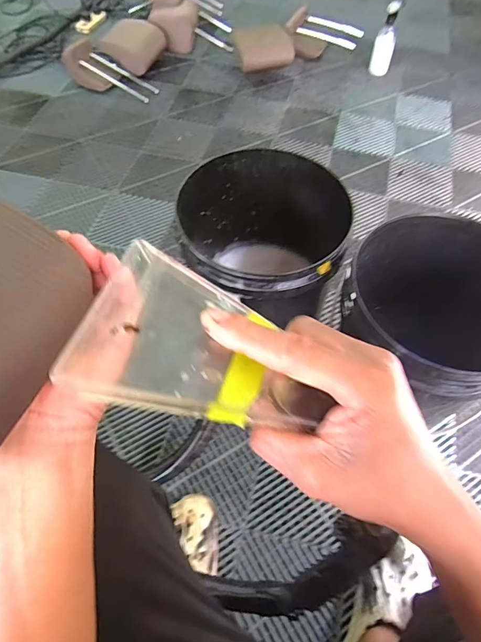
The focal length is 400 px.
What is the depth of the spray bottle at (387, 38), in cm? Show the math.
Edge pixels: (396, 0), (377, 76)
Actual span ≈ 29.8 cm
Span in pixels = sqrt((396 - 377)^2 + (76 - 0)^2) = 78 px
Depth = focal length * actual span / span in pixels = 400 * 29.8 / 78 = 152.8 cm
